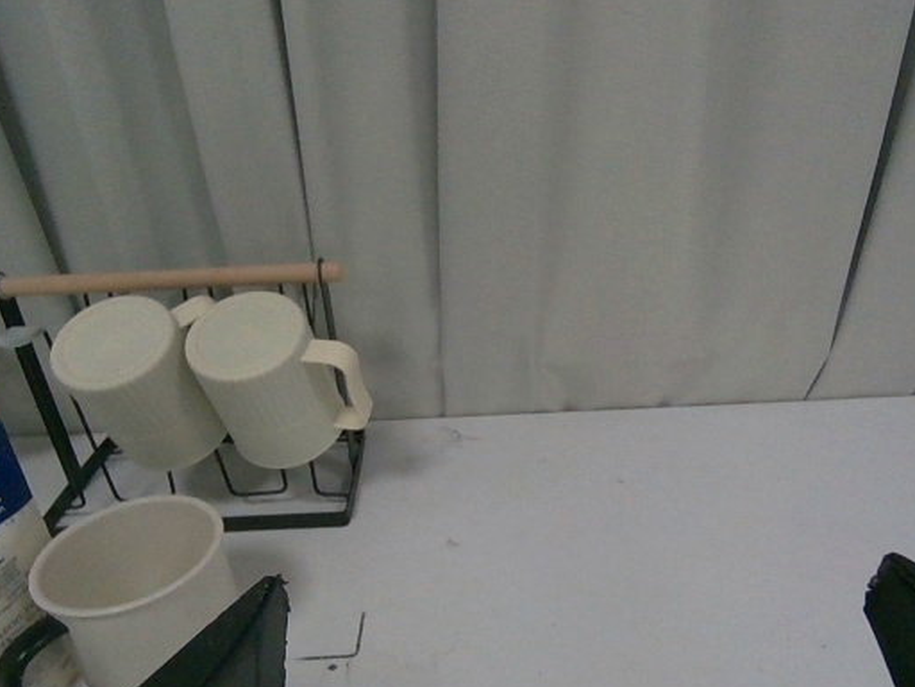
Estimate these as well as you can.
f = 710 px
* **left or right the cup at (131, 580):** Left.
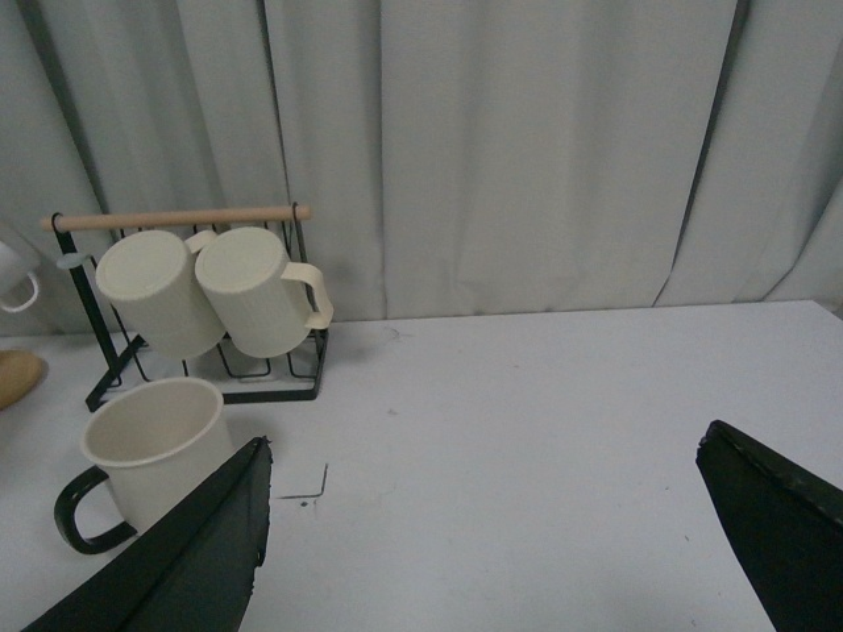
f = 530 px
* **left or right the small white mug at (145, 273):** Left.
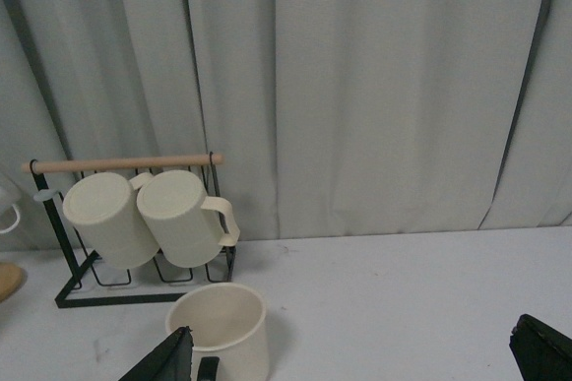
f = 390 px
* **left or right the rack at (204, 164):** Left.
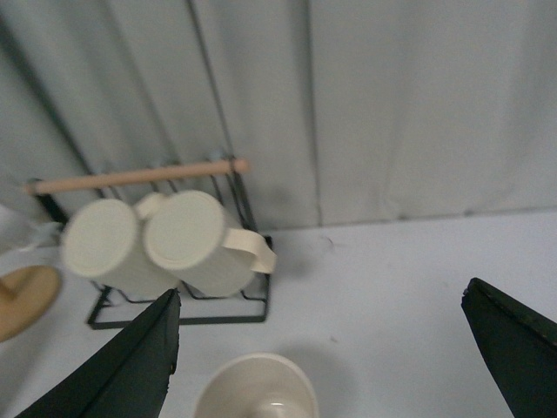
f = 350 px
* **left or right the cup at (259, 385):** Left.
